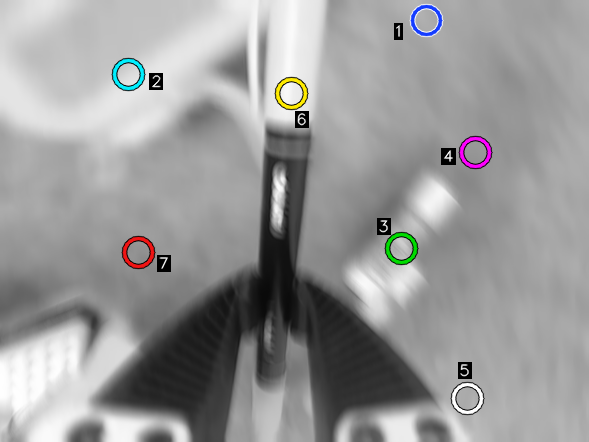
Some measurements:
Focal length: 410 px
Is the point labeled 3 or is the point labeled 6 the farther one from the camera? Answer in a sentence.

Comparing the point labeled 6 and the point labeled 3, the more distant object is the point labeled 3.

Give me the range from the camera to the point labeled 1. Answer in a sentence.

The point labeled 1 appears at a camera distance of 9.3 in.

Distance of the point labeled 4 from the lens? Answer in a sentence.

Judging by eye, the point labeled 4 is 10.2 in from the camera.

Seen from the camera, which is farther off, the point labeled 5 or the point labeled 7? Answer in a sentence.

Ranking the point labeled 5 and the point labeled 7 by depth, the farther comes out as the point labeled 5.

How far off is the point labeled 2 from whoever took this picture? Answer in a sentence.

From the lens, the point labeled 2 is about 8.6 in away.

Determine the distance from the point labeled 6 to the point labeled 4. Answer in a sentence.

The distance from the point labeled 6 to the point labeled 4 is 7.5 in.

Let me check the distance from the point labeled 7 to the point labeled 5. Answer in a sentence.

distance from the point labeled 7 to the point labeled 5 is roughly 9.8 in

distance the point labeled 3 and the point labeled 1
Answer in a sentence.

Measured point to point, the point labeled 3 and the point labeled 1 are 5.2 in apart.

